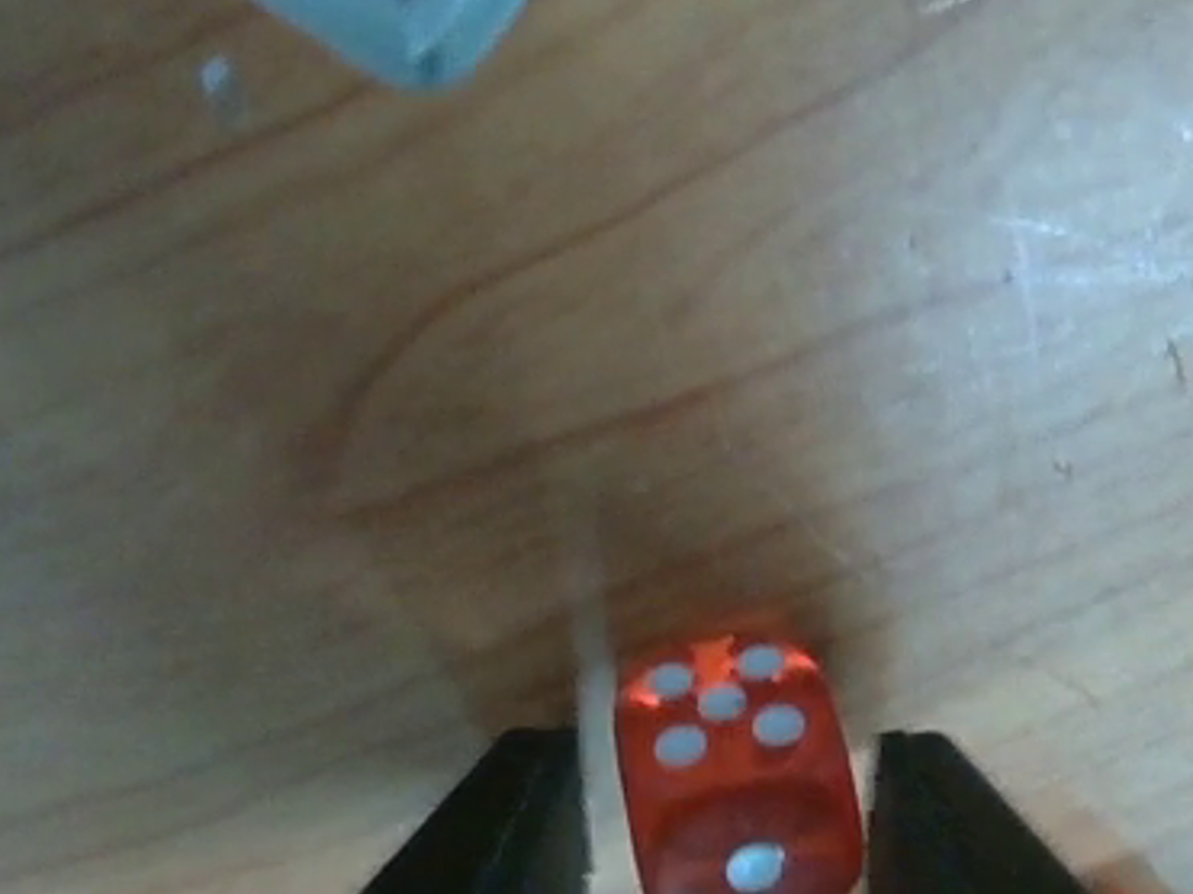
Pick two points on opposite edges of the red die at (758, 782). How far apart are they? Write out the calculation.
Real size ≈ 1.5 cm
Edges: (629, 809), (847, 765)
Size in the image = √((847 - 629)² + (809 - 765)²) = 222 px
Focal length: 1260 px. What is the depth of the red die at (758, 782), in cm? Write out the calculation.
Depth = focal length · real size / size in the image = 1260 · 1.5 / 222 = 8.5 cm
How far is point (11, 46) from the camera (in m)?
0.071
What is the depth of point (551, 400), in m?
0.086
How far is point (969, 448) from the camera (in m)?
0.093
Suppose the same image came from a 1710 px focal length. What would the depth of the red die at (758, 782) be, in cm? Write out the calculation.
Depth = focal length · real size / size in the image = 1710 · 1.5 / 222 = 11.6 cm
